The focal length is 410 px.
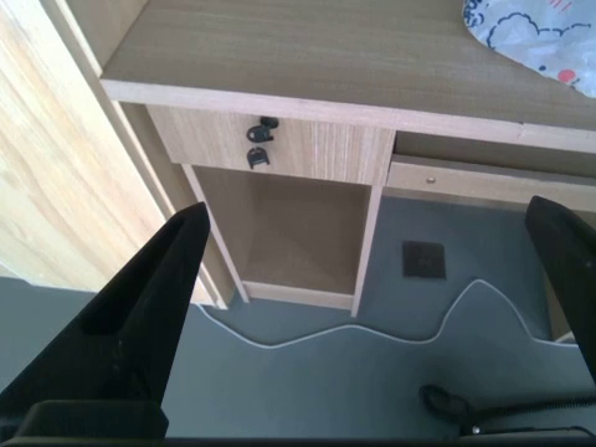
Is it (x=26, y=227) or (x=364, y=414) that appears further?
(x=364, y=414)

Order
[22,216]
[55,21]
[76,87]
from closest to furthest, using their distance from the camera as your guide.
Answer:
1. [55,21]
2. [76,87]
3. [22,216]

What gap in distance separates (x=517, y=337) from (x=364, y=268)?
1.697ft

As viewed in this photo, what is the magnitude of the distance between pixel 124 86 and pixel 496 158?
44.7 cm

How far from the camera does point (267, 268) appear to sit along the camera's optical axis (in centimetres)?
100.4

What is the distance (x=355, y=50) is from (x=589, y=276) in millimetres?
441

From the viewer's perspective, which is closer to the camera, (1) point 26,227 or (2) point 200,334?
(1) point 26,227

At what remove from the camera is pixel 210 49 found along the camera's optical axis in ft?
1.592

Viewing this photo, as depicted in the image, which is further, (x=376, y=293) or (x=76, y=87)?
(x=376, y=293)

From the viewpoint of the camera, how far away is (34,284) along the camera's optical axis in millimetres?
1172

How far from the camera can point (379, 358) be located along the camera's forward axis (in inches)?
39.74

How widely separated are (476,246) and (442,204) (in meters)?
0.164

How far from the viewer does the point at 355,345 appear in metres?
1.028

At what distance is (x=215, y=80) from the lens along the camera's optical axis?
0.456 metres

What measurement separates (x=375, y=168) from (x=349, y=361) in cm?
63.8

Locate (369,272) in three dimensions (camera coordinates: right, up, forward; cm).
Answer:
(20.1, -13.9, 112.8)

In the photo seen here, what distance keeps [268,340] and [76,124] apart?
706 mm

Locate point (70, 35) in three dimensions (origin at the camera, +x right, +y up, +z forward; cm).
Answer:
(-22.5, 18.7, 42.5)

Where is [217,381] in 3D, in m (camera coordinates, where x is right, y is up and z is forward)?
(-0.193, -0.388, 1.005)

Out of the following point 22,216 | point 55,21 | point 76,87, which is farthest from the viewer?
point 22,216

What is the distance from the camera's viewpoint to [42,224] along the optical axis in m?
0.766

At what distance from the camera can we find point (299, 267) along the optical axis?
3.287 feet

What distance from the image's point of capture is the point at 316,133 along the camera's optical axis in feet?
1.614
